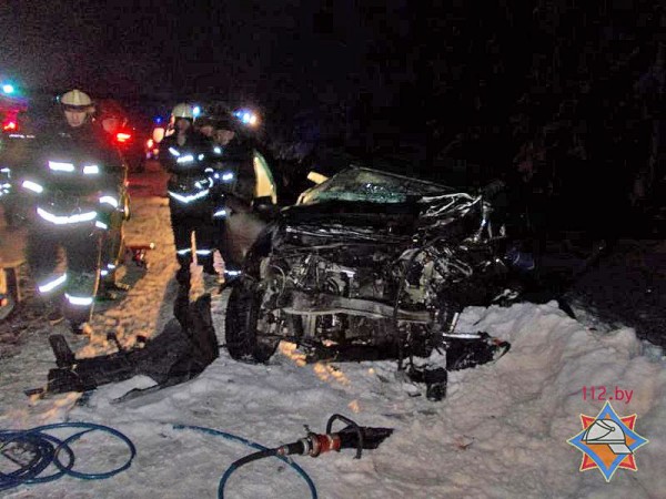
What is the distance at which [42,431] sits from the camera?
10.2 ft

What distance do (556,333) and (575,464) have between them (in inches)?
50.8

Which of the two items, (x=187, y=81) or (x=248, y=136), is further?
(x=187, y=81)

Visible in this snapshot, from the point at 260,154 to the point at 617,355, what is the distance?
160 inches

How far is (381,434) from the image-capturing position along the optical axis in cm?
329

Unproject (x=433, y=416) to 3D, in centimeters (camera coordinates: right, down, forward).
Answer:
(68, 113, 362)

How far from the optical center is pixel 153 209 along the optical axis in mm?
9727

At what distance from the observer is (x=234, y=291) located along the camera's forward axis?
4.00 m

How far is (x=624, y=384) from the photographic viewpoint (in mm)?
3383

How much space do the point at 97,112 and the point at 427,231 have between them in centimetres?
329

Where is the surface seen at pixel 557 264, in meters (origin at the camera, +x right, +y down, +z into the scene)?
(2.91, 0.19, 6.93)

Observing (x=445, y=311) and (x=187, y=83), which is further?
(x=187, y=83)

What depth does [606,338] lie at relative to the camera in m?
3.88

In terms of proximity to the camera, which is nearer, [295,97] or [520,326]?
[520,326]

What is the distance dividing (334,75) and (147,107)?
7162 mm

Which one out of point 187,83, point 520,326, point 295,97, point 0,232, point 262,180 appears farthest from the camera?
point 187,83

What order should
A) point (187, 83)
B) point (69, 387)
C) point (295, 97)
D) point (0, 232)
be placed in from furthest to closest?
point (187, 83)
point (295, 97)
point (0, 232)
point (69, 387)

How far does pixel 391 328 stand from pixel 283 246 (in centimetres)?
101

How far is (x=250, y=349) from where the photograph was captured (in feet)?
13.1

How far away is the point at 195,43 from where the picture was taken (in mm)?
25734

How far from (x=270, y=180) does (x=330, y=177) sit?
1.05 m

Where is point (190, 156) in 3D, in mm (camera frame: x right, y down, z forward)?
(-1489, -968, 5586)

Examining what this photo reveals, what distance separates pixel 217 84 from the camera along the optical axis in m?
24.0
